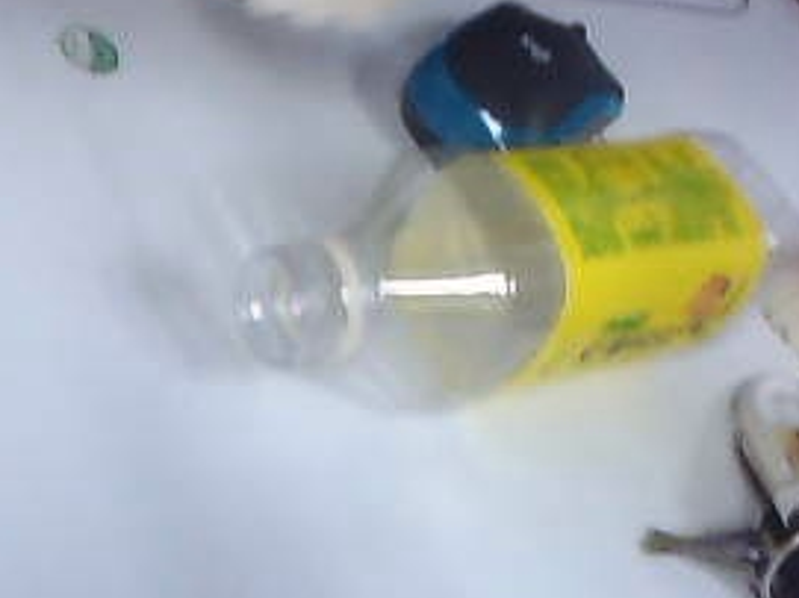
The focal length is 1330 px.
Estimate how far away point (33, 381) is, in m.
0.312
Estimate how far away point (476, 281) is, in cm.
32.4
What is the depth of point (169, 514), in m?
0.305
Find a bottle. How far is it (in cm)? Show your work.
Position in the image: (493, 269)
Opposite edges: (482, 155), (538, 381)
Apparent span = √((538 − 482)² + (381 − 155)²) = 233 px
Physical span ≈ 6.1 cm
Depth = focal length × physical span / apparent span = 1330 × 6.1 / 233 = 34.8 cm
